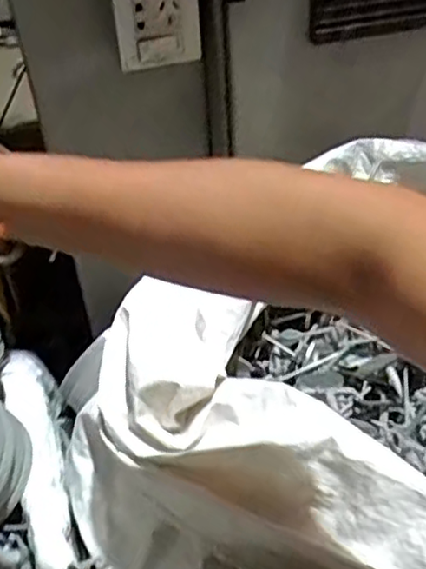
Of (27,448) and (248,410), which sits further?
(27,448)

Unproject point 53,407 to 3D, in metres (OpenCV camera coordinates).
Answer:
(-0.240, 0.186, 0.989)

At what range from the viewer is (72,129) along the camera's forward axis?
0.80 meters

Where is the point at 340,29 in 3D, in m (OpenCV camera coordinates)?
(0.140, -0.279, 0.727)

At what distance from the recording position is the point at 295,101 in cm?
96.2

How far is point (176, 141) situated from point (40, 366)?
37.4 cm

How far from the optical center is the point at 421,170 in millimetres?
717

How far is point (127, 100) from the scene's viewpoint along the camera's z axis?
0.77 m

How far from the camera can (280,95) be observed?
0.94 metres

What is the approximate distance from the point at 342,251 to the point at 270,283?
0.05 meters

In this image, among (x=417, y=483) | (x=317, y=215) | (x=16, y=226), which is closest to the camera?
(x=317, y=215)

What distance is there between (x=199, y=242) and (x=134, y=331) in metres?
0.29

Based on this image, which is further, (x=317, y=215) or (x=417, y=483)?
(x=417, y=483)

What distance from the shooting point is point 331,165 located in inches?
27.83

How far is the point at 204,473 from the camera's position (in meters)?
0.54

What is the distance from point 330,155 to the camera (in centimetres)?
70.7

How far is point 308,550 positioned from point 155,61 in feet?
1.69

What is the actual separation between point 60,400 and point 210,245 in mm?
717

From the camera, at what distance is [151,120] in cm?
79.1

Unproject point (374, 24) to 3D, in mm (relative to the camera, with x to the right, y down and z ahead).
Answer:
(181, -291, 745)

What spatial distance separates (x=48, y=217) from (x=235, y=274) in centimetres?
10.2

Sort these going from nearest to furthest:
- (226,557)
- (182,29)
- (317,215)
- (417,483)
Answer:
(317,215) < (417,483) < (226,557) < (182,29)

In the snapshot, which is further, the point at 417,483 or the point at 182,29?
the point at 182,29
